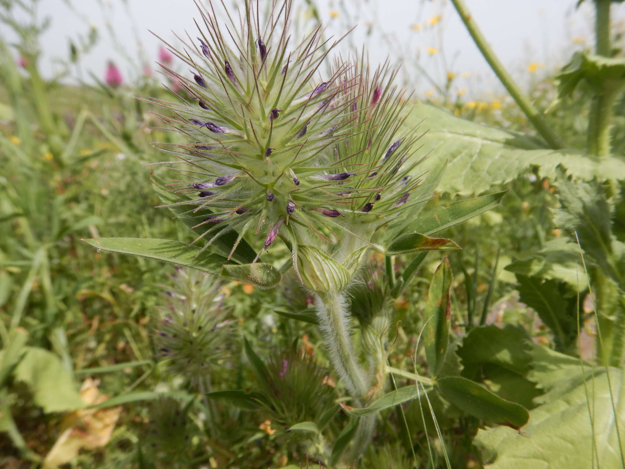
Prompt: For this image, determine the depth of the lance-shaped leaf near x=163, y=251. Tell me briefly.
Response: Estimated at 10.1 centimeters.

Prompt: From this vantage point, how far off is the green stem near x=340, y=341? Tell me briefly.
Response: About 10.9 centimeters.

Prompt: Please tell me the depth of the green leaflet near x=438, y=318 as seen from the camera. Tell me briefly.
Response: The green leaflet near x=438, y=318 sits about 12.1 centimeters away.

Prompt: What distance separates the bristly green flower head near x=193, y=326 from the camera? Tell me briefly.
Response: Its depth is about 14.8 centimeters.

